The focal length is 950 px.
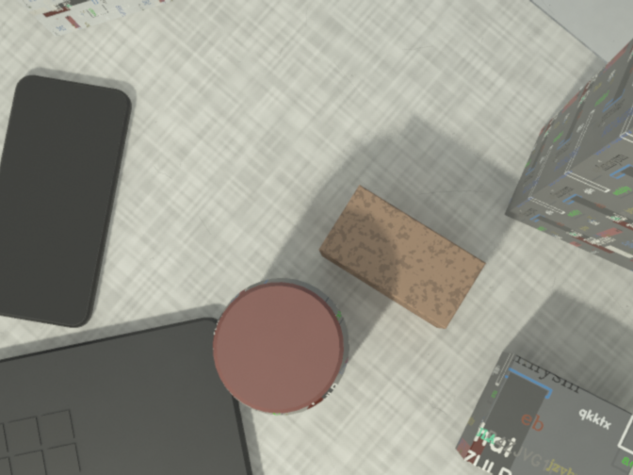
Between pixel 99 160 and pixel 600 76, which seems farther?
pixel 99 160

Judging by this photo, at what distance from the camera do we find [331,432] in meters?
0.549

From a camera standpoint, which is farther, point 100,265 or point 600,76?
point 100,265

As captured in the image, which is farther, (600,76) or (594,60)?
(594,60)

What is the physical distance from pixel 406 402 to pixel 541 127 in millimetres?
180

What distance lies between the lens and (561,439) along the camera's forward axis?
49.9cm

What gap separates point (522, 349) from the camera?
0.549 m

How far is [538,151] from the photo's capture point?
0.526 m

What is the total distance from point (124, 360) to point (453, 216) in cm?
20.7

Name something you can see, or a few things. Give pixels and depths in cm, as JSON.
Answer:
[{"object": "phone", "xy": [53, 202], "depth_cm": 55.8}, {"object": "jar", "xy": [281, 346], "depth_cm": 45.2}, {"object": "box", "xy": [401, 257], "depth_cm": 50.1}]

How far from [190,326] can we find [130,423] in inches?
2.52

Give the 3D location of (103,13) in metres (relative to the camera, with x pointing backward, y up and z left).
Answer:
(-0.561, 0.131, 0.125)

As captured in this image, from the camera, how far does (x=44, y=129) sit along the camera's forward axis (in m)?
0.562

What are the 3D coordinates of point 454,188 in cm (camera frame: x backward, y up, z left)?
(-55.9, 2.9, -8.1)

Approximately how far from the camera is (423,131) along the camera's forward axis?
22.14 inches

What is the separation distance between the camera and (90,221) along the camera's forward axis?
55.6 centimetres

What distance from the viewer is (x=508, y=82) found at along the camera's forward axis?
1.847ft

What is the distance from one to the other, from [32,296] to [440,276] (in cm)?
23.5
